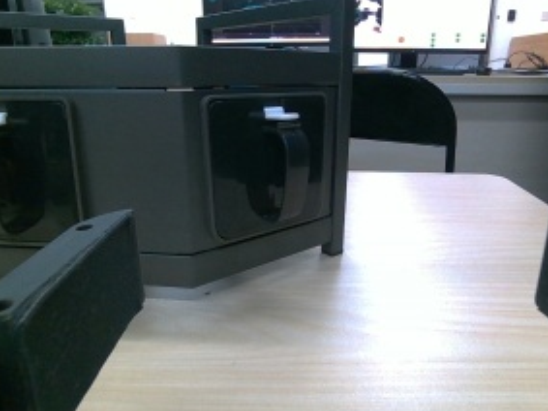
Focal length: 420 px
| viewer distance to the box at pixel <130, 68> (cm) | 19.5 |
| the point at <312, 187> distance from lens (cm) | 25.6 |
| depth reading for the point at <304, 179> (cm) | 22.4 |
